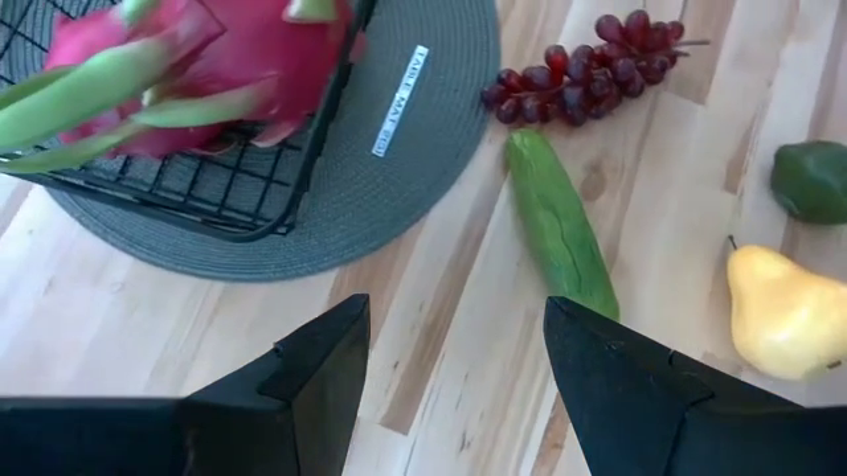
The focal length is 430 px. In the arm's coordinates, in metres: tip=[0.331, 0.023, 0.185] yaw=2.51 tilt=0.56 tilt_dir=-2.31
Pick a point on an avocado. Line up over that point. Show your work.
Avocado: pixel (810, 163)
Going straight down, the gripper lands at: (423, 325)
Offset right in the image ~ 0.274 m
Offset up in the image ~ 0.111 m
Image right, in the arm's axes = (cos(yaw), sin(yaw)) = (cos(2.51), sin(2.51)) = (-0.807, 0.590)
Image up, in the arm's axes = (-sin(yaw), cos(yaw)) = (-0.590, -0.807)
Move = offset right * image right + offset up * image up = 0.274 * (-0.807, 0.590) + 0.111 * (-0.590, -0.807) = (-0.287, 0.072) m
New position = tip + move = (0.331, 0.023) + (-0.287, 0.072) = (0.044, 0.095) m
Distance to move = sqrt((-0.287)**2 + 0.072**2) = 0.296 m
Lined up already (within 0.02 m)? 0.296 >= 0.02, so no
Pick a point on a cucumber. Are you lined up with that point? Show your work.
Cucumber: pixel (551, 212)
Going straight down, the gripper lands at: (423, 325)
Offset right in the image ~ 0.084 m
Offset up in the image ~ 0.074 m
Image right, in the arm's axes = (cos(yaw), sin(yaw)) = (cos(2.51), sin(2.51)) = (-0.807, 0.590)
Image up, in the arm's axes = (-sin(yaw), cos(yaw)) = (-0.590, -0.807)
Move = offset right * image right + offset up * image up = 0.084 * (-0.807, 0.590) + 0.074 * (-0.590, -0.807) = (-0.111, -0.010) m
New position = tip + move = (0.331, 0.023) + (-0.111, -0.010) = (0.220, 0.013) m
Distance to move = sqrt((-0.111)**2 + (-0.010)**2) = 0.111 m
Lined up (within 0.02 m)? 0.111 >= 0.02, so no
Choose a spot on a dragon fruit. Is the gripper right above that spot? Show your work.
Dragon fruit: pixel (166, 68)
Going straight down, the gripper lands at: (423, 325)
Offset right in the image ~ -0.116 m
Offset up in the image ~ 0.105 m
Image right, in the arm's axes = (cos(yaw), sin(yaw)) = (cos(2.51), sin(2.51)) = (-0.807, 0.590)
Image up, in the arm's axes = (-sin(yaw), cos(yaw)) = (-0.590, -0.807)
Move = offset right * image right + offset up * image up = -0.116 * (-0.807, 0.590) + 0.105 * (-0.590, -0.807) = (0.032, -0.153) m
New position = tip + move = (0.331, 0.023) + (0.032, -0.153) = (0.363, -0.130) m
Distance to move = sqrt(0.032**2 + (-0.153)**2) = 0.156 m
Lined up (within 0.02 m)? 0.156 >= 0.02, so no
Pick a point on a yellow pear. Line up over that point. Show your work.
Yellow pear: pixel (789, 302)
Going straight down, the gripper lands at: (423, 325)
Offset right in the image ~ 0.225 m
Offset up in the image ~ 0.012 m
Image right, in the arm's axes = (cos(yaw), sin(yaw)) = (cos(2.51), sin(2.51)) = (-0.807, 0.590)
Image up, in the arm's axes = (-sin(yaw), cos(yaw)) = (-0.590, -0.807)
Move = offset right * image right + offset up * image up = 0.225 * (-0.807, 0.590) + 0.012 * (-0.590, -0.807) = (-0.189, 0.123) m
New position = tip + move = (0.331, 0.023) + (-0.189, 0.123) = (0.142, 0.146) m
Distance to move = sqrt((-0.189)**2 + 0.123**2) = 0.225 m
Lined up already (within 0.02 m)? 0.225 >= 0.02, so no
